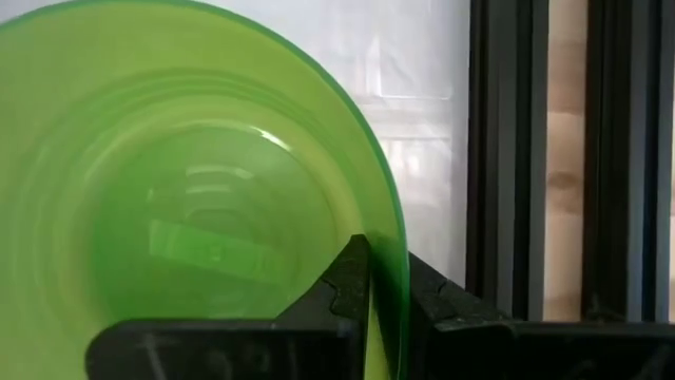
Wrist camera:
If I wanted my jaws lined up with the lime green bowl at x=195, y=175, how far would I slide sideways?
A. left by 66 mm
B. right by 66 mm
A
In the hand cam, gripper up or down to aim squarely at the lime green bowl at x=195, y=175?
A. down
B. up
B
